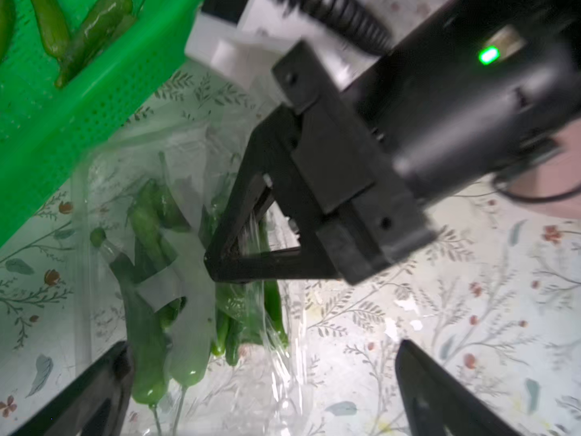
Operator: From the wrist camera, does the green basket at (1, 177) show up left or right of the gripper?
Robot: left
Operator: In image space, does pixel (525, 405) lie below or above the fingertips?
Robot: below
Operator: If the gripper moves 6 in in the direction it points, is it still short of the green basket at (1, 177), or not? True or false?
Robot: false
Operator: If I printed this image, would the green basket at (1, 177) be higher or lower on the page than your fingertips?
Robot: higher
